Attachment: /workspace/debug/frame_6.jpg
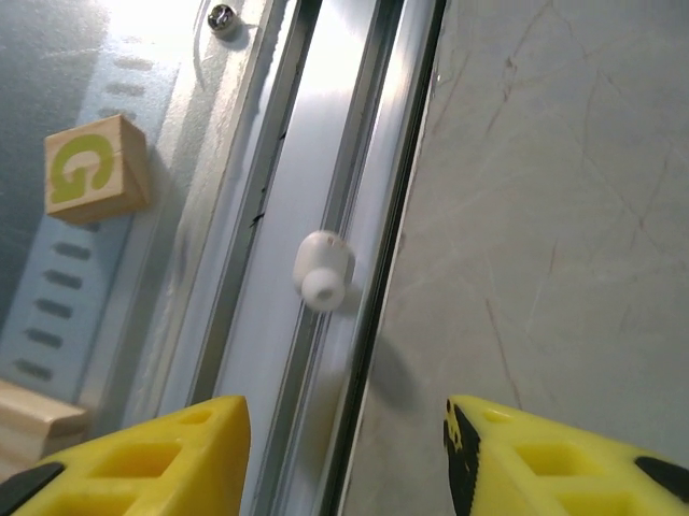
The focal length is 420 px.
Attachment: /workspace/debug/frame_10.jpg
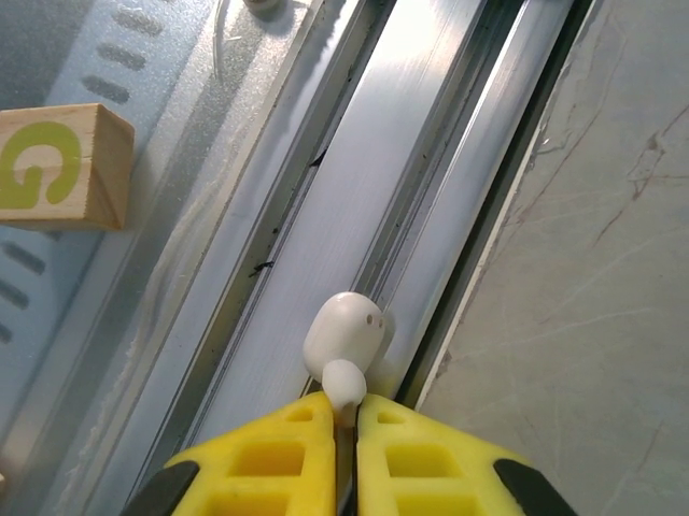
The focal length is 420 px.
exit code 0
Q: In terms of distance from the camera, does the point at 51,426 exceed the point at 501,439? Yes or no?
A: yes
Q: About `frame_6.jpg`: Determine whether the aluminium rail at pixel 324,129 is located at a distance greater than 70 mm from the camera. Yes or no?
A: yes
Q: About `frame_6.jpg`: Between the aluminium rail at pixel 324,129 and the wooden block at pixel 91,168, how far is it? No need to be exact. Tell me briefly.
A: roughly 78 mm
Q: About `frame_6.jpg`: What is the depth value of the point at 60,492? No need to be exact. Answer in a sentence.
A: Its depth is about 57 mm.
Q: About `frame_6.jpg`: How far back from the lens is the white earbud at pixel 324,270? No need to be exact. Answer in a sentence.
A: That's 119 mm.
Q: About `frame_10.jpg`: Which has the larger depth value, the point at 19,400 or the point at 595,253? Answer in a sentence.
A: My answer is the point at 19,400.
